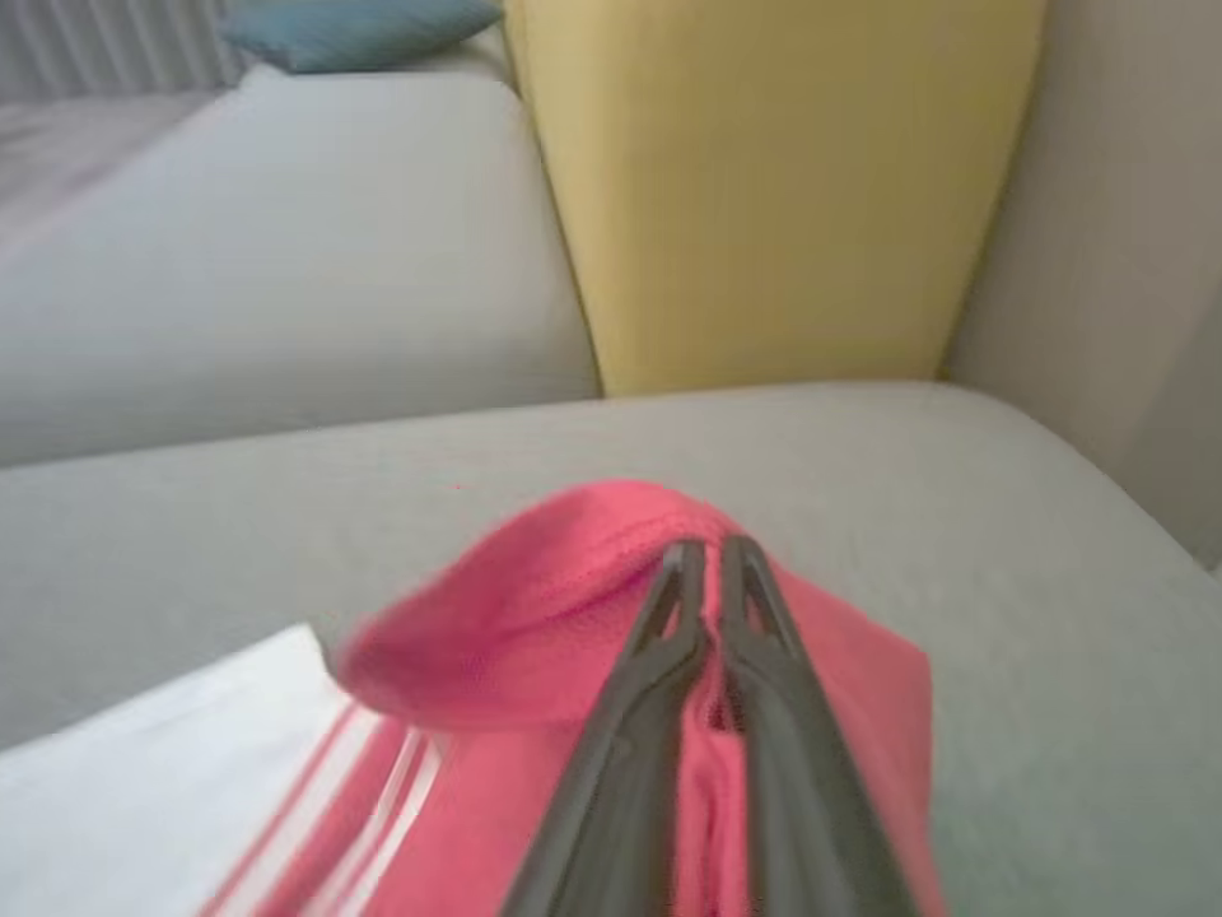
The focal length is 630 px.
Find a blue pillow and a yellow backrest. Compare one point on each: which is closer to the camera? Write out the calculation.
Blue pillow: pixel (316, 36), depth ~ 116.7 cm
Yellow backrest: pixel (780, 131), depth ~ 39.5 cm
Depths: 39.5 < 116.7
Answer: yellow backrest
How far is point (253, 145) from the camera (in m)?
0.786
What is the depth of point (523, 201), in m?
0.741
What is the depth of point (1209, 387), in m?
0.406
